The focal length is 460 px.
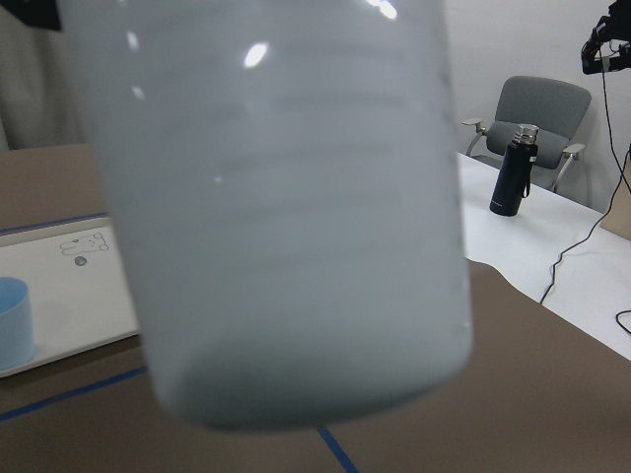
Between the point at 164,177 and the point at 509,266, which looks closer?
the point at 164,177

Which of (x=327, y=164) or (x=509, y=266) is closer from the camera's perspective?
(x=327, y=164)

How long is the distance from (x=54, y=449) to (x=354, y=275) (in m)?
0.46

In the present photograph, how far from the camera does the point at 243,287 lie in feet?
0.35

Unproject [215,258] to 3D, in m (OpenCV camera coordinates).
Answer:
(-0.024, 0.006, 0.108)

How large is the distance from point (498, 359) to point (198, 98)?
0.59 m

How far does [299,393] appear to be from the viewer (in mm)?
108

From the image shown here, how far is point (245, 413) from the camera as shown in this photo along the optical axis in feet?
0.37

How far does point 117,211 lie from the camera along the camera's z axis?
4.87 inches

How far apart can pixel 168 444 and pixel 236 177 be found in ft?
1.39

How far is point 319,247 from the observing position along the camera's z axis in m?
0.11

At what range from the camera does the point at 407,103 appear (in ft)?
0.39

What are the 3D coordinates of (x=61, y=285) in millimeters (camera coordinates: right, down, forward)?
(-369, 73, 659)

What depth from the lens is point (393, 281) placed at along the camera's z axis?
0.370 feet

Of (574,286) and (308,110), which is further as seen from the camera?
(574,286)

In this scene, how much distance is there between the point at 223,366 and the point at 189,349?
0.01 m

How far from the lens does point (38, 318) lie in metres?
0.59

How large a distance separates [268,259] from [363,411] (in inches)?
1.75

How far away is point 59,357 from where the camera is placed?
1.746 feet

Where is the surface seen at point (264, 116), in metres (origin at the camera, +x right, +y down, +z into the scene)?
(-0.012, -0.027, 0.105)

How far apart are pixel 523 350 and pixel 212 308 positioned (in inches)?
23.96
